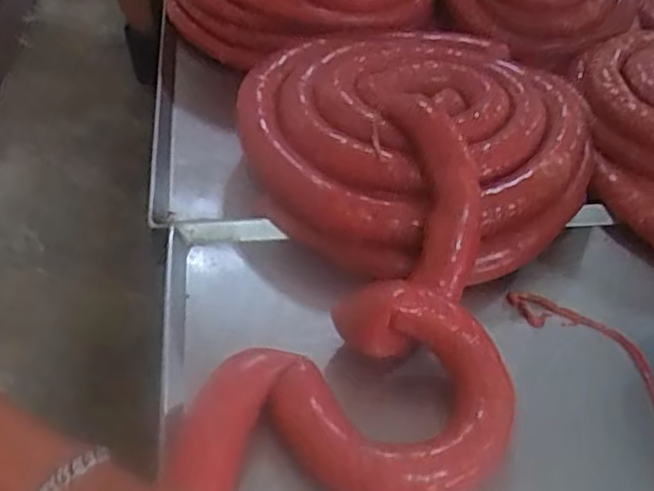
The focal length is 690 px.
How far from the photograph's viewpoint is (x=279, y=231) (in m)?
0.61

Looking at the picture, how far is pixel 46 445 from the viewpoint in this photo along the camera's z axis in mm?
368

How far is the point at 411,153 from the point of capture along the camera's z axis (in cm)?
58.9

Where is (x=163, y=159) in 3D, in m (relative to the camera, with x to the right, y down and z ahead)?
(-0.164, -0.086, 0.700)

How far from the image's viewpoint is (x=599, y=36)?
31.98 inches

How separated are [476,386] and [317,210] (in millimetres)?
212

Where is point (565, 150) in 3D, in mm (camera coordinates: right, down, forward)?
(211, -84, 600)

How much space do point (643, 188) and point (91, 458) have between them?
52.5cm

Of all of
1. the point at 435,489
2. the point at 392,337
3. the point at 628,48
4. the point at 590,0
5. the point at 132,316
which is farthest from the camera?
the point at 132,316

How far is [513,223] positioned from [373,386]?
0.603 ft

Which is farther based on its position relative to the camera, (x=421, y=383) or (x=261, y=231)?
(x=261, y=231)

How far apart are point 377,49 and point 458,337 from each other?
13.32 inches

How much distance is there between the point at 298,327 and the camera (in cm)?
55.5

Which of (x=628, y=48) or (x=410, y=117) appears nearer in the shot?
(x=410, y=117)

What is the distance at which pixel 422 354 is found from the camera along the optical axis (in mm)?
507

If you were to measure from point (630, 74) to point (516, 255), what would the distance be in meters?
0.25

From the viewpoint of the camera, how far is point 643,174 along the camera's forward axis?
0.65 meters

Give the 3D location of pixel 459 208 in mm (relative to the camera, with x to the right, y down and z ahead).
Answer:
(105, -29, 542)

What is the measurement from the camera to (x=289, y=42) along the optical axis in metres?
0.77

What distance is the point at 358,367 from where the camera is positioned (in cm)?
52.8

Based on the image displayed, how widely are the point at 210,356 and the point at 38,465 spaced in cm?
22.2

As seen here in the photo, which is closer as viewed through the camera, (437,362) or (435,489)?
(435,489)

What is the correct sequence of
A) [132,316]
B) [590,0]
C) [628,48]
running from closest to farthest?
[628,48], [590,0], [132,316]
